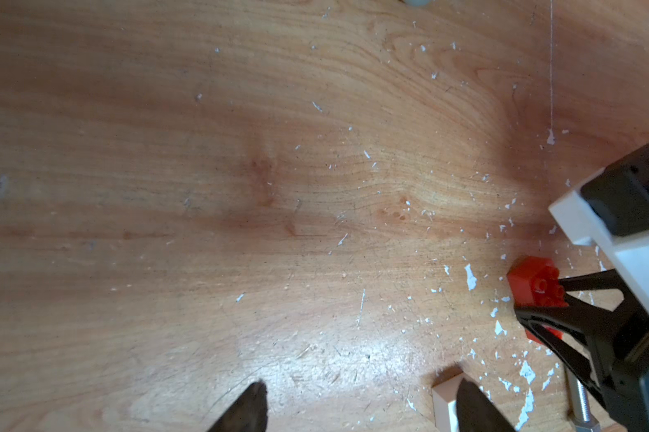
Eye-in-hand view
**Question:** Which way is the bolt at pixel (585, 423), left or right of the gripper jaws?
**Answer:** Right

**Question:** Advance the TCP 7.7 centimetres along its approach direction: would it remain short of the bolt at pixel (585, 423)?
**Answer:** Yes

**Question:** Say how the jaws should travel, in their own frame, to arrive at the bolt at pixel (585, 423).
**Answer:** Right 21.6 centimetres, then down 17.8 centimetres, then forward 9.7 centimetres

